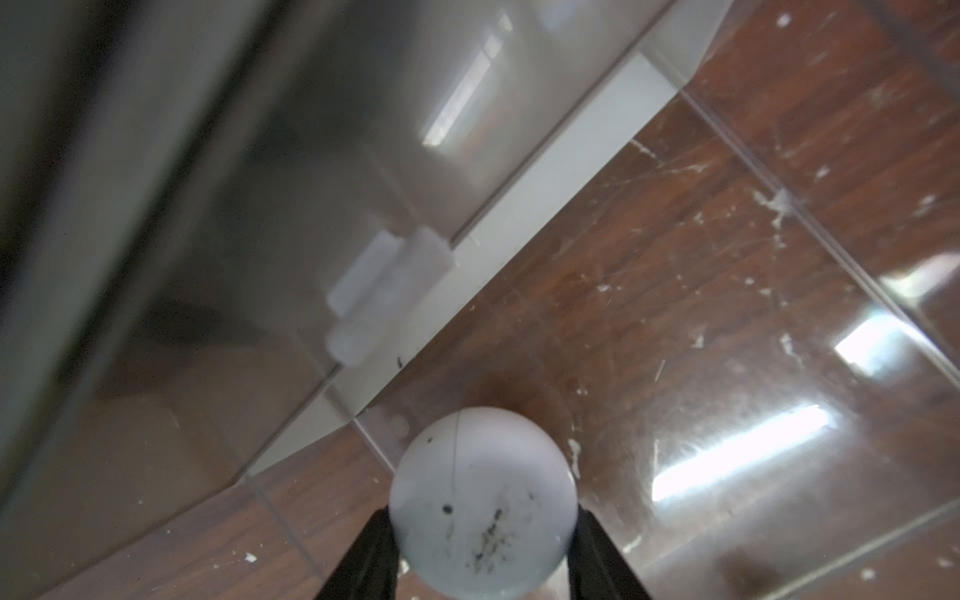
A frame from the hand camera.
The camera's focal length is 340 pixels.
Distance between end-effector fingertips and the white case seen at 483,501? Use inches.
0.7 in
